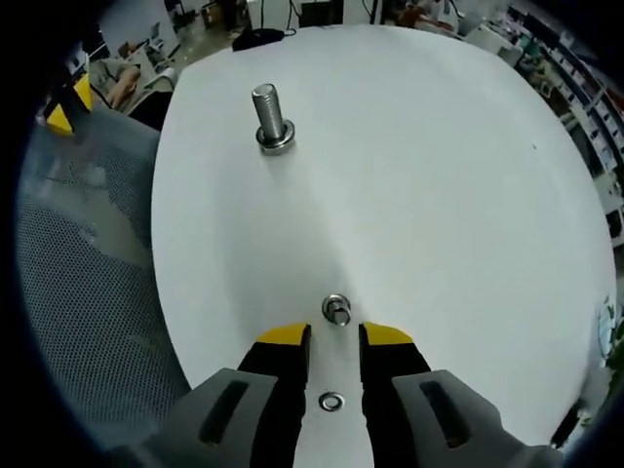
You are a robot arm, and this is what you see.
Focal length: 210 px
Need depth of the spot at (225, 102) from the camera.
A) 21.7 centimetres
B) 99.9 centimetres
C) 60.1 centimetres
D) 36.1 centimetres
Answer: A)
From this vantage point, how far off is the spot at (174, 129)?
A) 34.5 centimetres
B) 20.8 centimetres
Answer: B)
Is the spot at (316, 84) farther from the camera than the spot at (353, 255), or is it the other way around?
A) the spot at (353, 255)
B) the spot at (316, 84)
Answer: B)
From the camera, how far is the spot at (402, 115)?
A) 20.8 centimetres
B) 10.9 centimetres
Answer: A)
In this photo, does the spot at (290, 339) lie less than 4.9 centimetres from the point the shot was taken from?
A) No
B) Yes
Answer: A)
